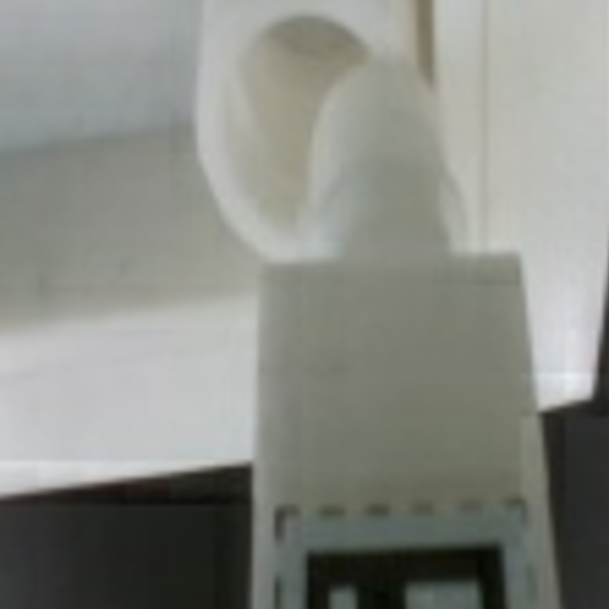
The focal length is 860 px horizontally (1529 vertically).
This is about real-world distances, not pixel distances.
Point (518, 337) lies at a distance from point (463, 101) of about 4.7 cm.
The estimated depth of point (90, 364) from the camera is 15.8 cm.
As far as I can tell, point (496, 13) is 12.3 cm from the camera.
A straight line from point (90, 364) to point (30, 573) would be 10.1 cm long.
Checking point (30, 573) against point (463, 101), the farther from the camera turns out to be point (30, 573).
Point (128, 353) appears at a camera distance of 15.7 cm.
